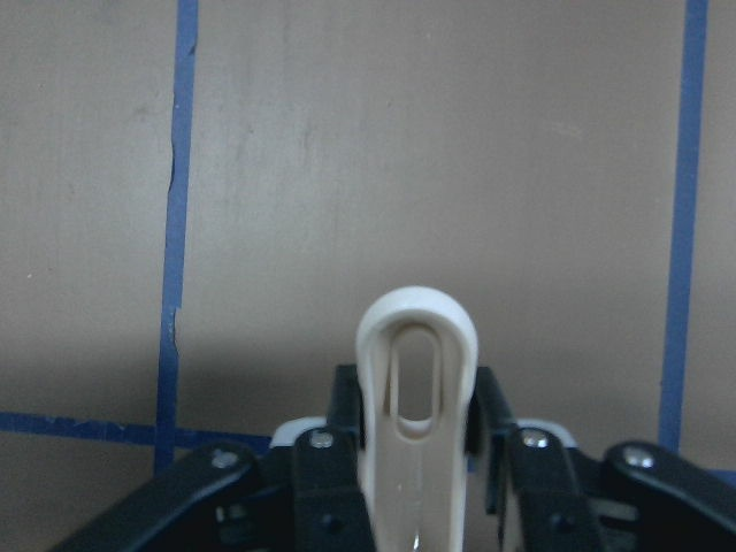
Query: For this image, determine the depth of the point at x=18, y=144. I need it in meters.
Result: 0.270 m
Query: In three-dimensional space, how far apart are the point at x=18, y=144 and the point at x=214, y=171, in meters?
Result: 0.105 m
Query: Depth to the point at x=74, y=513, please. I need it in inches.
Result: 10.3 in
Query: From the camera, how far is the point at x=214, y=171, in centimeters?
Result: 26.1 cm
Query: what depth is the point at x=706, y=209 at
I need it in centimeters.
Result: 24.1 cm
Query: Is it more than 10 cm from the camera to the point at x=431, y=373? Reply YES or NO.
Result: YES
